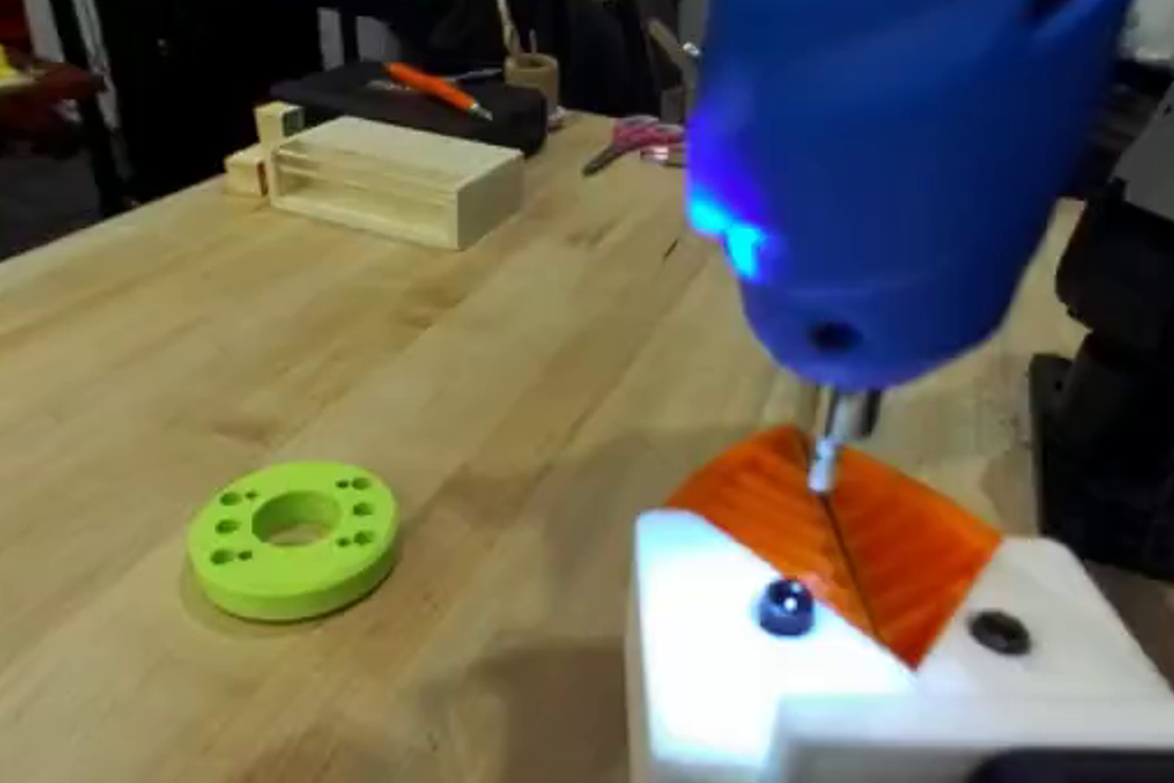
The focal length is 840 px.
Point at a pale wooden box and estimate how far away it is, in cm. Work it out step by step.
Position in the image: (400, 181)
Edge pixels: (271, 156), (517, 207)
Apparent size = √((517 − 271)² + (207 − 156)²) = 251 px
Physical size ≈ 21.3 cm
Depth = focal length × physical size ÷ apparent size = 840 × 21.3 ÷ 251 = 71.3 cm
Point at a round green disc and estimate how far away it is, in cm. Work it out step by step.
Position in the image: (292, 534)
Edge pixels: (188, 541), (394, 541)
Apparent size = 394 − 188 = 206 px
Physical size ≈ 8.6 cm
Depth = focal length × physical size ÷ apparent size = 840 × 8.6 ÷ 206 = 35.1 cm
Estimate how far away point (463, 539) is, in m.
0.399
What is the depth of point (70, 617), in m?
0.346
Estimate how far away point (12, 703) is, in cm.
31.1
